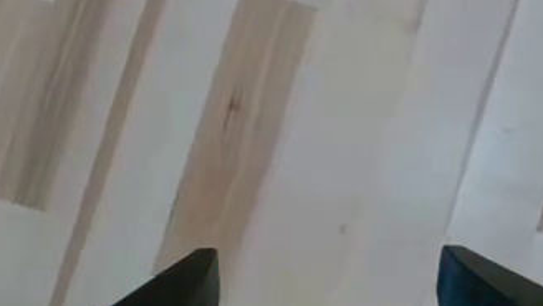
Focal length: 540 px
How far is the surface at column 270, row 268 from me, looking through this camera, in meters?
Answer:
The depth is 0.266m.
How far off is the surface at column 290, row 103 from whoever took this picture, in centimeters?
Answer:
The surface at column 290, row 103 sits about 27.0cm away.
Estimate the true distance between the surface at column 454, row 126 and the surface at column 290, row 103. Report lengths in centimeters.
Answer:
It's about 8.3cm.
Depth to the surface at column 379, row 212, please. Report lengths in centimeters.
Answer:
Somewhere near 26.7cm.
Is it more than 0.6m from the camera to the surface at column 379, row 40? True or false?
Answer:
false
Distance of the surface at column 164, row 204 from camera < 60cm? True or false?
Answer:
true
